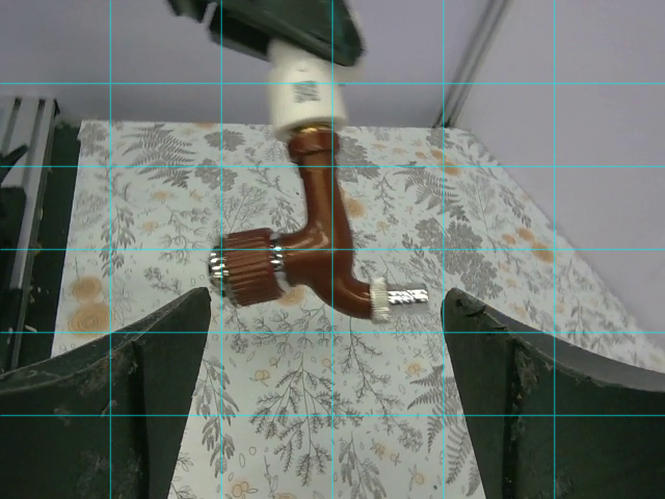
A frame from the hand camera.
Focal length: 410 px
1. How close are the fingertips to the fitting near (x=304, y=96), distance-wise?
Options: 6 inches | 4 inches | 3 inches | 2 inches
4 inches
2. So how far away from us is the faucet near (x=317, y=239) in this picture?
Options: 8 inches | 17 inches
8 inches
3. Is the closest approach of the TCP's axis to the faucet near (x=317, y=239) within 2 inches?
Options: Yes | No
Yes
